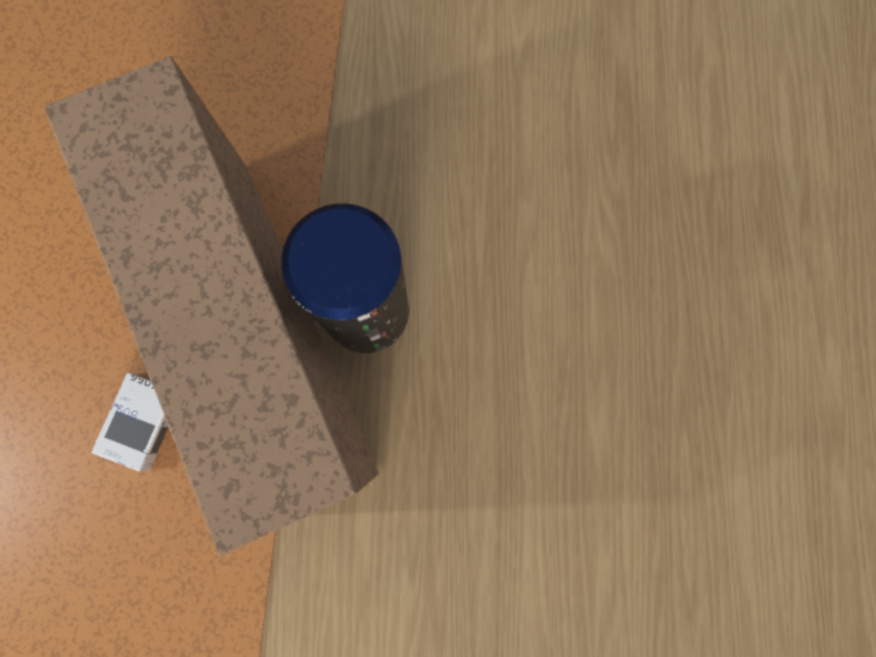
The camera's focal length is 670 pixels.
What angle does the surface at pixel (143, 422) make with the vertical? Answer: 90°
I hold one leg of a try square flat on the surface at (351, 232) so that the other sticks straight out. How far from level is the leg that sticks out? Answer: 90°
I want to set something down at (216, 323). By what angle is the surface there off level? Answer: 0°
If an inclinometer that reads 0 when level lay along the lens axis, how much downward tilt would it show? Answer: 81°
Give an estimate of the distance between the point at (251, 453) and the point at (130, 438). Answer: 15.4 centimetres
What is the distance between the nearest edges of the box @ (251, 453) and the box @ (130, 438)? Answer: 2.9 centimetres
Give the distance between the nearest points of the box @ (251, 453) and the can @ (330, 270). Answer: 0.6 centimetres
